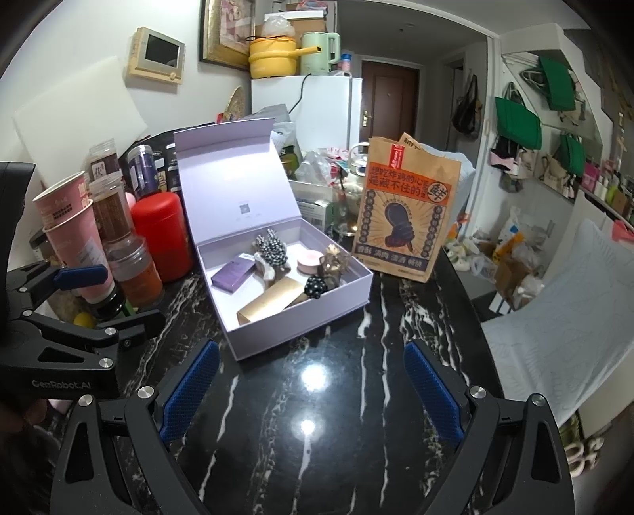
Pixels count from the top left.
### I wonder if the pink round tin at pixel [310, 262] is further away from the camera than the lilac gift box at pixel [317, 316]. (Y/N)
Y.

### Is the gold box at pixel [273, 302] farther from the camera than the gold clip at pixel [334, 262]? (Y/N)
N.

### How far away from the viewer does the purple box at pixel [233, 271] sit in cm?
Roughly 41.3 cm.

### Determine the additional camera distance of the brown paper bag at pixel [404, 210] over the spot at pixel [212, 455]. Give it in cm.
Roughly 18.3 cm.

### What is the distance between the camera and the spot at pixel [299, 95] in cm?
Roughly 88.8 cm.

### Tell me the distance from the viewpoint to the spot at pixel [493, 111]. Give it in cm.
Roughly 116.1 cm.

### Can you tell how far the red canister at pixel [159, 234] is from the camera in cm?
Roughly 35.4 cm.

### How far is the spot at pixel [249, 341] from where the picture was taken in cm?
Roughly 28.5 cm.

